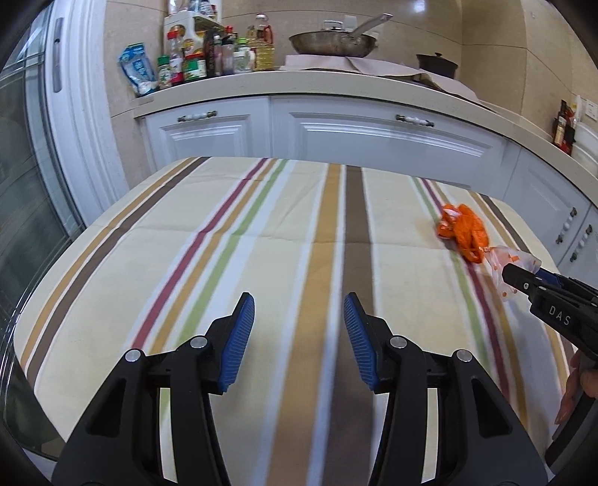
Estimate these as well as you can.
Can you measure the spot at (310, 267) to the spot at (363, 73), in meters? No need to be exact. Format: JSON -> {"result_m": 0.56}
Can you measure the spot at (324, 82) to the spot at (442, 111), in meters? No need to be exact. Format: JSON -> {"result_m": 0.34}
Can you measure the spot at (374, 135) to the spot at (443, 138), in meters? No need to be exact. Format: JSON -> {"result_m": 0.22}
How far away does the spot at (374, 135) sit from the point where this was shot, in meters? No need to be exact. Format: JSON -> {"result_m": 0.56}
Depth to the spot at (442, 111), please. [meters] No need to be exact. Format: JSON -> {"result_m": 0.47}
